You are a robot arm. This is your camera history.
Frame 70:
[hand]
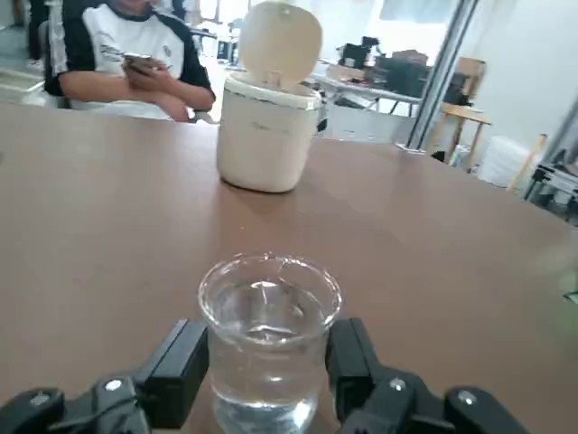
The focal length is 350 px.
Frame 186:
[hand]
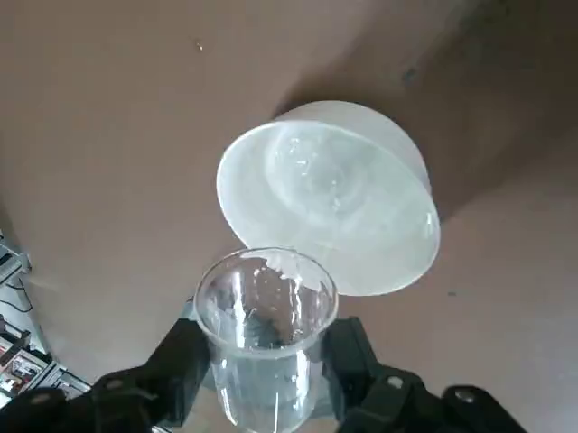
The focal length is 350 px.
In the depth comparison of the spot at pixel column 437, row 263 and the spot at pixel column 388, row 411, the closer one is the spot at pixel column 388, row 411.
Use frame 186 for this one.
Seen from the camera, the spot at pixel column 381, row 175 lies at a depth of 19 cm.
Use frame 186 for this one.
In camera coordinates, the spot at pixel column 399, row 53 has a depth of 16 cm.
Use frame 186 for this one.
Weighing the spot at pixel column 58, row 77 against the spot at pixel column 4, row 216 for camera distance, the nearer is the spot at pixel column 58, row 77.
